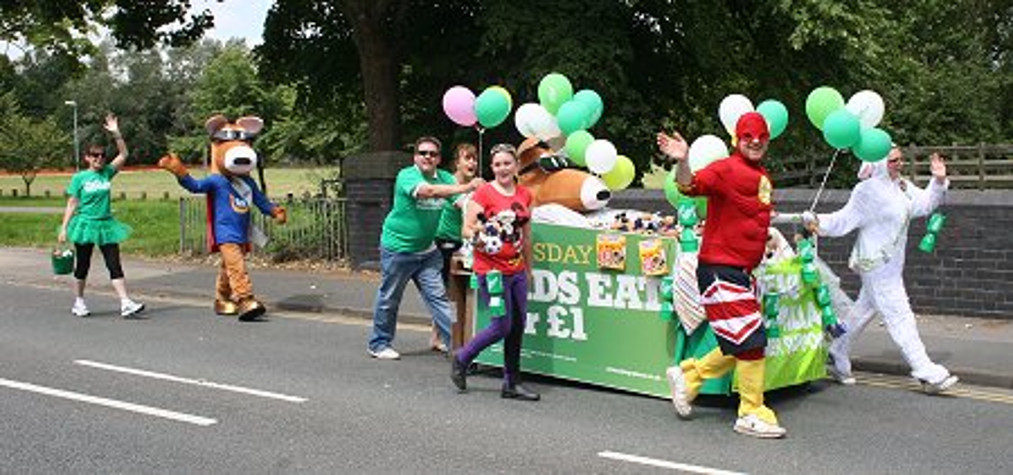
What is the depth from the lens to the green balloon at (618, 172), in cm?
843.0
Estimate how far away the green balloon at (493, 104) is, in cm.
817.2
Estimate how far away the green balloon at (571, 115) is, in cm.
807.0
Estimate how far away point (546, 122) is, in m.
8.234
